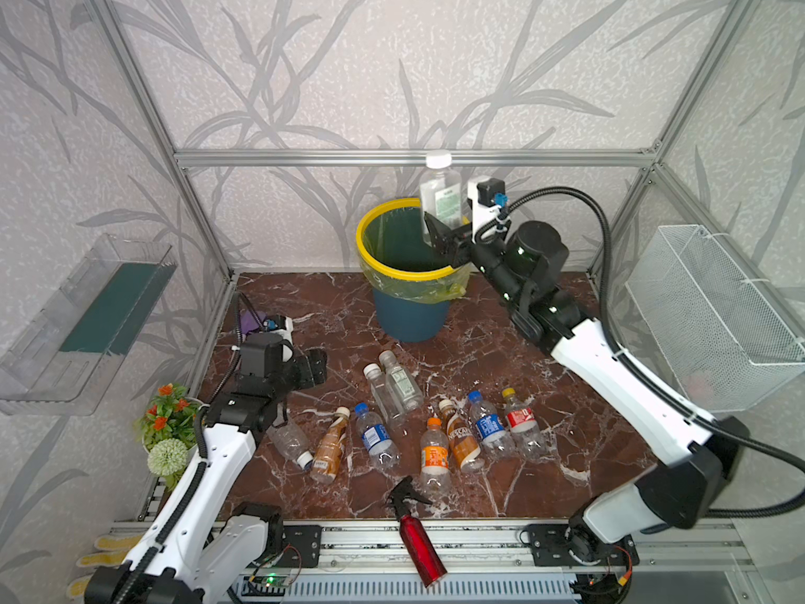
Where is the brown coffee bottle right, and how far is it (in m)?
(461, 434), 0.840 m
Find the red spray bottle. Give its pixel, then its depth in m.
(420, 548), 0.723 m
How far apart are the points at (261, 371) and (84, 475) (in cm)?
44.6
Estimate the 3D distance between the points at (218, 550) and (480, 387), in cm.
65.5
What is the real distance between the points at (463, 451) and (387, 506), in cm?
19.3
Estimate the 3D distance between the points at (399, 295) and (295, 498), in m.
0.486
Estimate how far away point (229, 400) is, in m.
0.565
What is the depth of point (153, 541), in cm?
41.1
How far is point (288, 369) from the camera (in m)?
0.696
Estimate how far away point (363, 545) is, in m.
0.765
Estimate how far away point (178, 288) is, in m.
1.030
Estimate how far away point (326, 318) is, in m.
1.127
